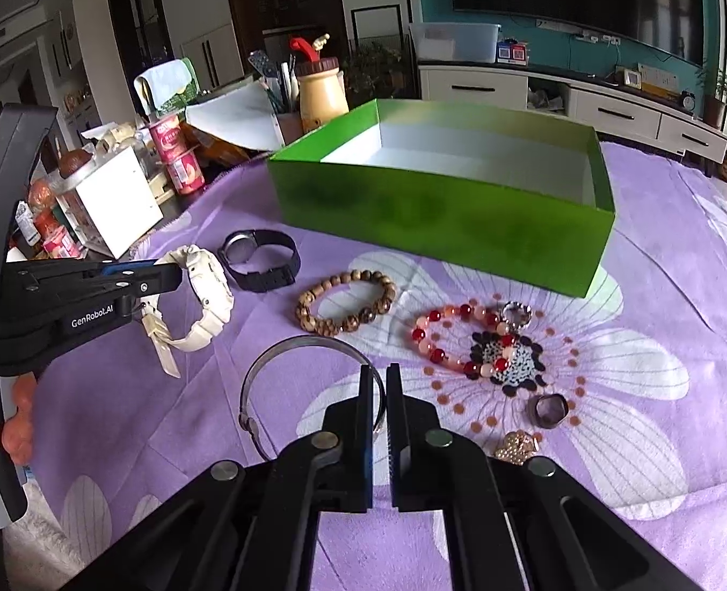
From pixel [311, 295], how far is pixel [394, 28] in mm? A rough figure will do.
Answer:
2134 millimetres
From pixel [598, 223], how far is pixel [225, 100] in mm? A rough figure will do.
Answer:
570 millimetres
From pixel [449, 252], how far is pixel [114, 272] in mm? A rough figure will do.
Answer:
228 millimetres
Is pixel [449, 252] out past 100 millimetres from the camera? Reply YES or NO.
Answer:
YES
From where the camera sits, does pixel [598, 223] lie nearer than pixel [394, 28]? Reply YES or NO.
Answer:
YES
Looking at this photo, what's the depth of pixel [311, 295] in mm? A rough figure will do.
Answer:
234 millimetres
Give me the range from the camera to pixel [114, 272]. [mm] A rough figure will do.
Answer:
152 millimetres
